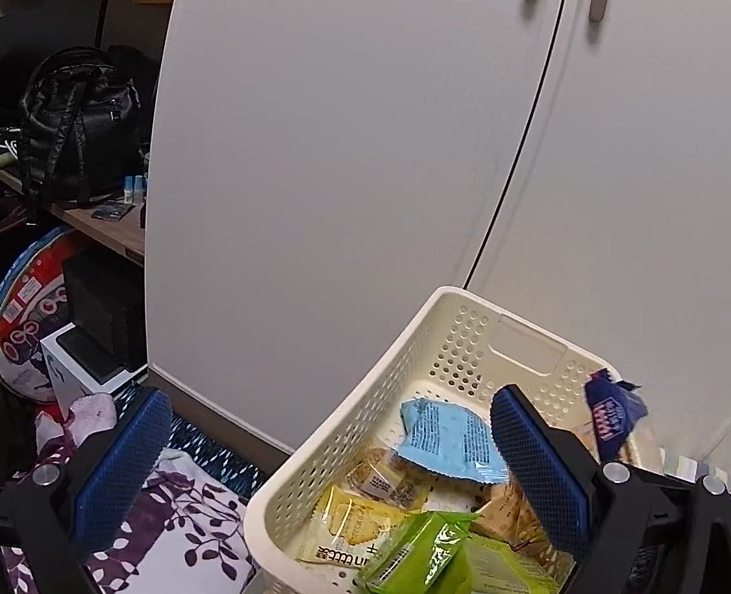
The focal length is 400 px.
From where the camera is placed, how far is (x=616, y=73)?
26.3 centimetres

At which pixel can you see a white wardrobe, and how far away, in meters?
(397, 113), 0.349 meters

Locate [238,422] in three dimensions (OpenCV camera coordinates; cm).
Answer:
(-20.9, 21.3, 62.5)

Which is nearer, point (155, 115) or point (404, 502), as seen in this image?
point (404, 502)

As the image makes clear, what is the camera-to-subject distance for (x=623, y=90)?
268mm

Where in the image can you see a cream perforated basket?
[469, 334]

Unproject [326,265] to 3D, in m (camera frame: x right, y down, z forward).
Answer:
(-0.043, -0.035, 0.443)

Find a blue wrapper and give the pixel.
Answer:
(613, 408)

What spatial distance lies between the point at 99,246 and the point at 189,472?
1.594 feet

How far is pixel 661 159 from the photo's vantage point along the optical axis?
279 millimetres

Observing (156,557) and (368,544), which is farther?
(156,557)

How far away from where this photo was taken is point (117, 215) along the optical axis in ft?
2.066

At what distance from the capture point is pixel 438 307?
343 mm

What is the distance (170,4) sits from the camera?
72.0cm

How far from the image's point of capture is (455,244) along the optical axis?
0.385 meters

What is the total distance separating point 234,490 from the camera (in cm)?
60.0

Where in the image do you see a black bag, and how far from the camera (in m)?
[82, 126], 0.564 m

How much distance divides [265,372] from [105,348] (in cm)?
39.2

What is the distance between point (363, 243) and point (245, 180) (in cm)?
15.8

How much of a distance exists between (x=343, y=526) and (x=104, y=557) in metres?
0.489

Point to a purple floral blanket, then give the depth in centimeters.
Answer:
(176, 561), 46.0 centimeters

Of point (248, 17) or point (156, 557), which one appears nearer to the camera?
point (248, 17)
